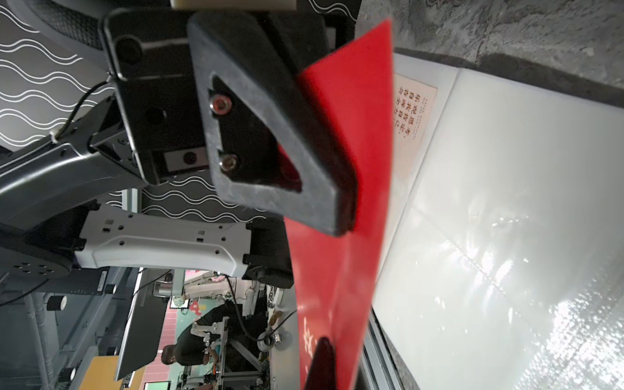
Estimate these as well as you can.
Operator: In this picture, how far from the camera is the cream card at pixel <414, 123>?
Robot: 31.0 centimeters
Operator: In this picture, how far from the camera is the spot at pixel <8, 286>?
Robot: 40.5 centimeters
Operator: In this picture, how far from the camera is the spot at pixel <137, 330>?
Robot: 92.6 centimeters
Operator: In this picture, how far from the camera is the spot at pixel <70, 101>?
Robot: 60.0 centimeters
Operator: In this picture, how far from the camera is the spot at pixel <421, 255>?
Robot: 26.7 centimeters
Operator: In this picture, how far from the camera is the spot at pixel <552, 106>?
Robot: 16.4 centimeters
